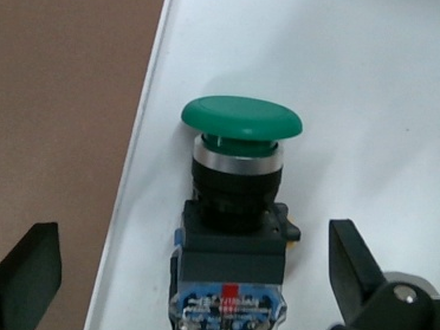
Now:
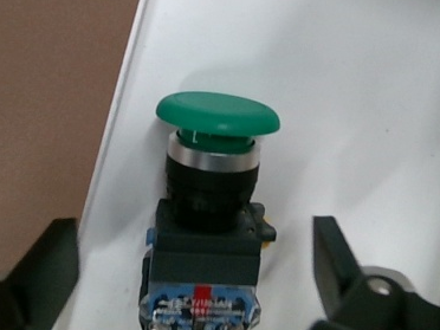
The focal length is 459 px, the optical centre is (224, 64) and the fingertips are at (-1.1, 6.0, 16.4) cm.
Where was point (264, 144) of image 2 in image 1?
[287, 146]
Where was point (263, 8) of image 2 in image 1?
[282, 12]
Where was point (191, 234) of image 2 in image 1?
[218, 234]
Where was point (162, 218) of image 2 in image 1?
[189, 219]
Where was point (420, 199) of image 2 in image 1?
out of view
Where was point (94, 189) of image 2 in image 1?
[122, 192]
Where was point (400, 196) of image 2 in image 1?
[421, 195]
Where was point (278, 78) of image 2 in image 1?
[298, 80]
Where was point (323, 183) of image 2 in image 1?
[344, 182]
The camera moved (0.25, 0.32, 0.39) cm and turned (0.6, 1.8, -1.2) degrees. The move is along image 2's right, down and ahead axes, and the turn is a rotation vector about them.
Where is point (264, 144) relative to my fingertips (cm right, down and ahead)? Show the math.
Match in image 1: (287, 146)
Lens distortion: small
Corrected for the turn = (287, 146) rotated by (-0.6, -1.8, 1.2) degrees = (271, 152)
Disparity in y = 152 - 144 = 8 px, too small to triangulate
Depth by eye ≈ 17.9 cm
Right of the camera = (x - centre x) · depth / focal length = (264 - 224) · 17.9 / 459 = 1.6 cm
Down from the camera = (y - centre y) · depth / focal length = (144 - 64) · 17.9 / 459 = 3.1 cm
Offset = (right, down, depth) - fingertips = (1.6, 3.1, 17.9) - (-1.1, 6.0, 16.4) = (2.7, -2.9, 1.5) cm
Would closing now pinch that exact spot? no
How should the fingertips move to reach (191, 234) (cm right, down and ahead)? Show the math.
Match in image 1: (218, 234)
Lens distortion: small
Corrected for the turn = (218, 234) rotated by (-0.6, -1.8, 1.2) degrees = (200, 239)
Disparity in x = 200 - 191 = 9 px, too small to triangulate
Depth by eye ≈ 13.9 cm
Right of the camera = (x - centre x) · depth / focal length = (191 - 224) · 13.9 / 459 = -1.0 cm
Down from the camera = (y - centre y) · depth / focal length = (234 - 64) · 13.9 / 459 = 5.1 cm
Offset = (right, down, depth) - fingertips = (-1.0, 5.1, 13.9) - (-1.1, 6.0, 16.4) = (0.1, -0.9, -2.5) cm
Would closing now pinch that exact spot? maybe
